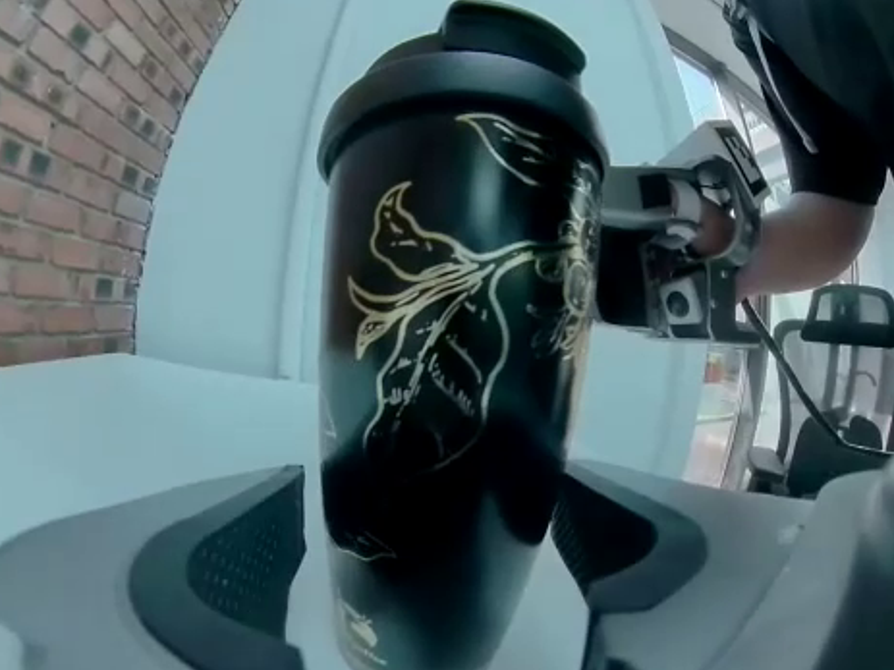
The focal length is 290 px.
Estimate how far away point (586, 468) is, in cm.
9.3
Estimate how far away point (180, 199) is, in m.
0.511
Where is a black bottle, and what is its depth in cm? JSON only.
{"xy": [456, 358], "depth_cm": 6.9}
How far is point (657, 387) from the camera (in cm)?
58.6
